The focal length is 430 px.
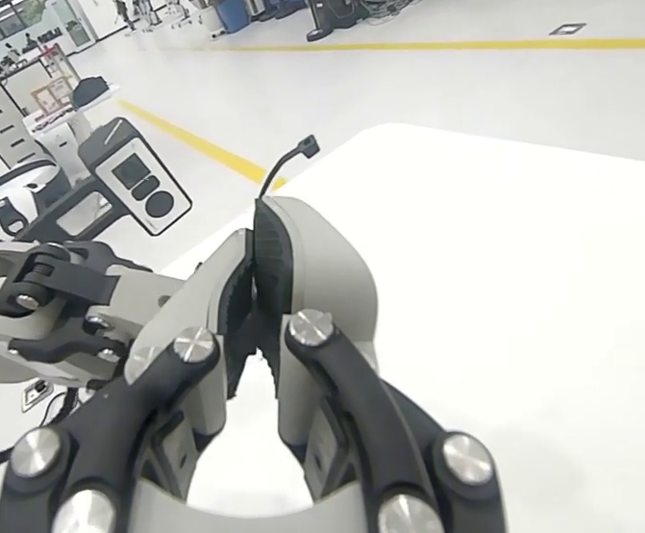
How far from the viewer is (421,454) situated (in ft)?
0.25

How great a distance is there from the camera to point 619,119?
1.72 metres

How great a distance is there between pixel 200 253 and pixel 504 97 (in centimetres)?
191.7

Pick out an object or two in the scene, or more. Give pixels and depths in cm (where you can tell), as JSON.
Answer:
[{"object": "table", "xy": [562, 291], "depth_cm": 40.7}, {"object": "zip tie", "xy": [309, 148]}]

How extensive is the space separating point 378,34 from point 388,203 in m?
3.13

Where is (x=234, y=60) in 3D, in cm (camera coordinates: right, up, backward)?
(-87.7, 202.4, -391.7)

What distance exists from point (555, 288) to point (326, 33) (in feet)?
12.27

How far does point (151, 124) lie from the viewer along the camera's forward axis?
3.33 metres

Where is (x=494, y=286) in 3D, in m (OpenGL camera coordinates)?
(0.153, -0.015, -0.431)

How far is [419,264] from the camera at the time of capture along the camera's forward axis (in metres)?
0.48

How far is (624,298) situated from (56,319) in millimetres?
409

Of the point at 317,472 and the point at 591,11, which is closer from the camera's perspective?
the point at 317,472

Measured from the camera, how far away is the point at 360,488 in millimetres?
68

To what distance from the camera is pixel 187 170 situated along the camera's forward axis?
2.49 meters

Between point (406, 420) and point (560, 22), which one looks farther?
point (560, 22)

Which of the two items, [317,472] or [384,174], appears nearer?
[317,472]

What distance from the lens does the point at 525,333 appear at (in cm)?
38.8

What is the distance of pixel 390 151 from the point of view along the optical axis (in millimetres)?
661
